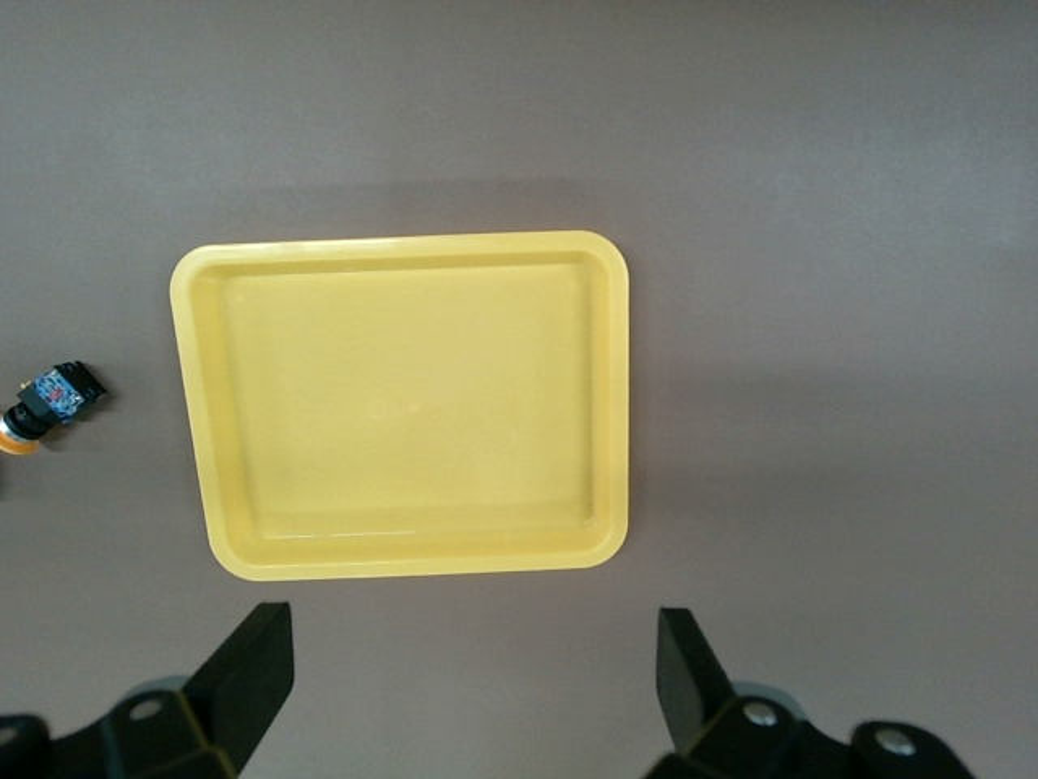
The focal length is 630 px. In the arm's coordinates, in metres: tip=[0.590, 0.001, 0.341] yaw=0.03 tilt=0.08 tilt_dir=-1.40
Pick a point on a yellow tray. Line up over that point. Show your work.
Yellow tray: at (407, 557)
Where the gripper would land: (500, 384)
Error right in the image ~ -0.078 m
Error up in the image ~ -0.140 m
Image right, in the arm's axes = (cos(yaw), sin(yaw)) = (cos(0.03), sin(0.03)) = (1.000, 0.030)
Image up, in the arm's axes = (-sin(yaw), cos(yaw)) = (-0.030, 1.000)
Move = error right * image right + error up * image up = -0.078 * (1.000, 0.030) + (-0.140) * (-0.030, 1.000) = (-0.074, -0.142) m
Target = tip + move = (0.590, 0.001) + (-0.074, -0.142) = (0.516, -0.141) m
Length of the move = sqrt((-0.074)**2 + (-0.142)**2) = 0.160 m
Already lined up (within 0.02 m)? 0.160 >= 0.02, so no
